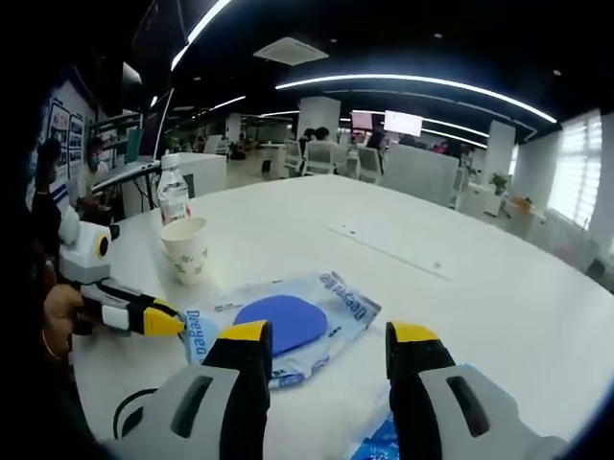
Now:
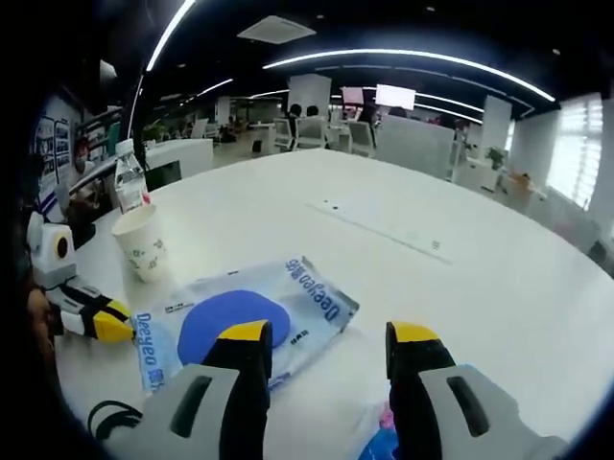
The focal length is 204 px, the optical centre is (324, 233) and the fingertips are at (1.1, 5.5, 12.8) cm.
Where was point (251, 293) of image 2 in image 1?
[294, 298]
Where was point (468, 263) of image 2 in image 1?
[466, 280]
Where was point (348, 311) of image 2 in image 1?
[372, 312]
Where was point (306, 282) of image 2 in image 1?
[338, 290]
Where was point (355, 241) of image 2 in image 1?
[371, 261]
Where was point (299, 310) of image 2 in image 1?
[334, 312]
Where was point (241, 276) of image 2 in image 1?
[285, 284]
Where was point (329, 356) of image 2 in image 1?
[358, 347]
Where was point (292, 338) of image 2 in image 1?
[329, 333]
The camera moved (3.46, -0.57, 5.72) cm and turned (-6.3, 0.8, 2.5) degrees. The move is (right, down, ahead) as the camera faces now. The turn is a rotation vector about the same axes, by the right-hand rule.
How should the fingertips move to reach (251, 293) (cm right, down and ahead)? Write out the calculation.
Same point in image 1: (294, 298)
Lens distortion: too large to triangulate
Estimated depth: about 18.3 cm
Right of the camera: about -7.1 cm
Down from the camera: about 5.9 cm
From the fingertips = (right, down, depth) - fingertips = (-7.1, 5.9, 18.3) - (1.1, 5.5, 12.8) = (-8.2, 0.4, 5.5) cm
Between the fingers? no
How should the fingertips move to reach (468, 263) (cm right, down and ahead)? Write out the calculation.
Same point in image 1: (466, 280)
Lens distortion: too large to triangulate
Estimated depth: about 27.0 cm
Right of the camera: about 23.6 cm
Down from the camera: about 4.8 cm
From the fingertips = (right, down, depth) - fingertips = (23.6, 4.8, 27.0) - (1.1, 5.5, 12.8) = (22.5, -0.7, 14.2) cm
Between the fingers? no
